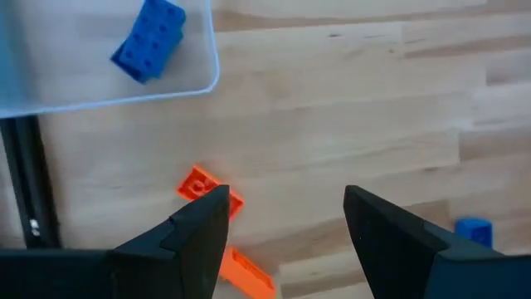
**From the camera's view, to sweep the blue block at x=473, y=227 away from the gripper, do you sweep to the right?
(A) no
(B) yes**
(B) yes

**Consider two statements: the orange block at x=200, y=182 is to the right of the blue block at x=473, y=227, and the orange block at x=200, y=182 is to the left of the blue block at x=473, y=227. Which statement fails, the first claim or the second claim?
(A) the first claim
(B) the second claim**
(A) the first claim

